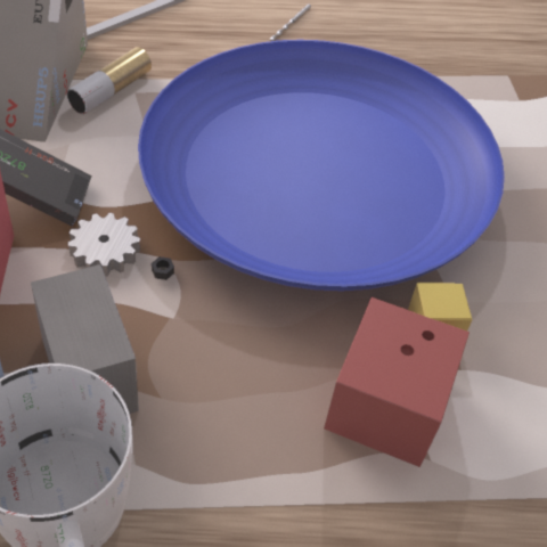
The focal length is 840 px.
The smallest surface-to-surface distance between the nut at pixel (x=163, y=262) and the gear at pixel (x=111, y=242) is 1.2 centimetres.
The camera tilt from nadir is 40 deg.
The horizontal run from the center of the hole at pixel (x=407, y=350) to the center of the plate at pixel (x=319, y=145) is 18.0 centimetres.
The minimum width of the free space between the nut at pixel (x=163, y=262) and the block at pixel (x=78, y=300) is 4.3 centimetres.
